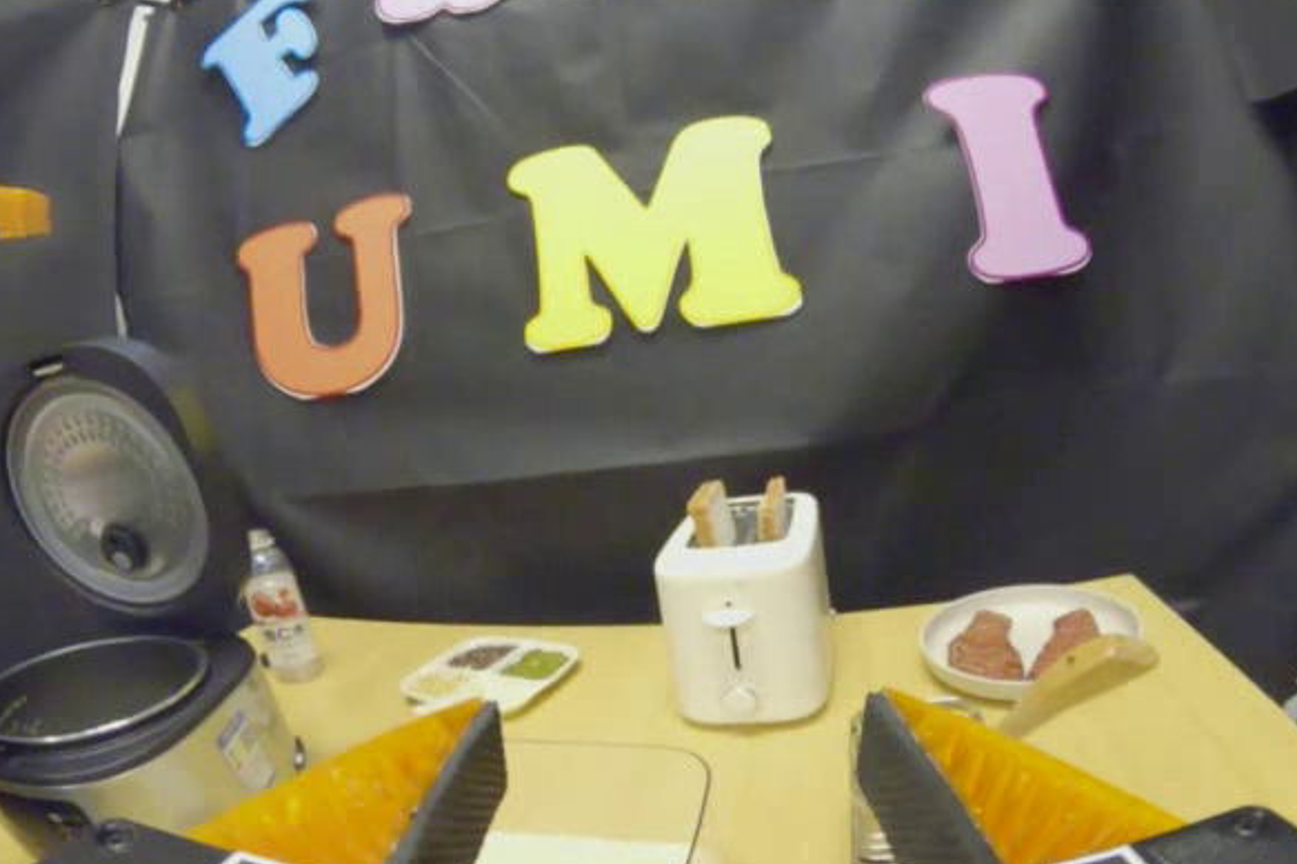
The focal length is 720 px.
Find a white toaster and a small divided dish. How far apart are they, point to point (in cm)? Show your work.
White toaster: at (740, 596), depth ≈ 50.5 cm
Small divided dish: at (494, 667), depth ≈ 66.8 cm
Difference across the image ≈ 26.2 cm
Depth difference = 66.8 − 50.5 = 16.3 cm
Total distance = √(difference across the image² + depth difference²) = √(26.2² + 16.3²) = 30.9 cm
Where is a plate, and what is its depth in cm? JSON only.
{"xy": [1036, 600], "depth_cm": 61.3}
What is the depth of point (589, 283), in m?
0.88
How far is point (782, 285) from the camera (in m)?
0.84
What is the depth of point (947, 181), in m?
0.79
